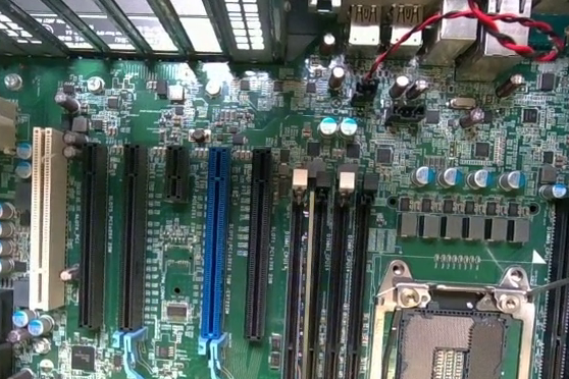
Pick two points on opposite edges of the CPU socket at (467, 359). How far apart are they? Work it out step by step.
Physical size ≈ 7.8 cm
Edge pixels: (372, 354), (533, 364)
Size in the image = √((533 - 372)² + (364 - 354)²) = 161 px
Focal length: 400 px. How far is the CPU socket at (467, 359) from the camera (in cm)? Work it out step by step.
Depth = focal length · physical size / size in the image = 400 · 7.8 / 161 = 19.4 cm
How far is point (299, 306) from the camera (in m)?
0.196
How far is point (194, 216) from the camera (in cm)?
19.8
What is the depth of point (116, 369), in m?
0.203
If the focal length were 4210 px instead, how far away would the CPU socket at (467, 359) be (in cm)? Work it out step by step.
Depth = focal length · physical size / size in the image = 4210 · 7.8 / 161 = 204.0 cm
